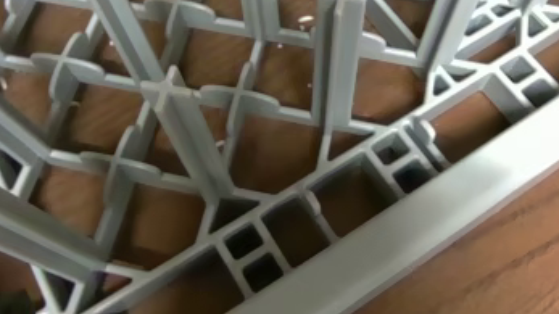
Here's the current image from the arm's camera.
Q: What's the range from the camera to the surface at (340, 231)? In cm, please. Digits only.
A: 21
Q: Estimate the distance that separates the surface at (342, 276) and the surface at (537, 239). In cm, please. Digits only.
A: 9
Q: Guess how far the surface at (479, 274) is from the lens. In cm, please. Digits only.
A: 20
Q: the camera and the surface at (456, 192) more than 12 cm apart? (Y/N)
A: Y
